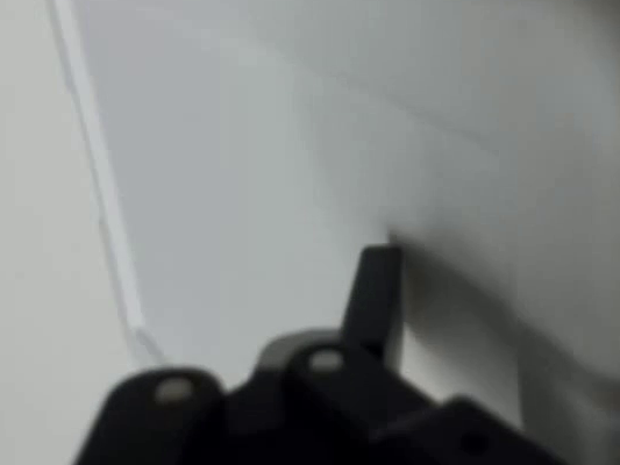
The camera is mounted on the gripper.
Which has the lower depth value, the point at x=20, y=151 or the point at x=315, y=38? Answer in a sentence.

Of the point at x=20, y=151 and the point at x=315, y=38, the shallower in depth is the point at x=315, y=38.

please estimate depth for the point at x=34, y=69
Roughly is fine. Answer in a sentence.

The point at x=34, y=69 has a depth from the camera of 41 centimeters.

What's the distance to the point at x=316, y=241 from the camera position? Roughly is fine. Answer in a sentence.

Along the camera's viewing axis, the point at x=316, y=241 is 17 centimeters out.

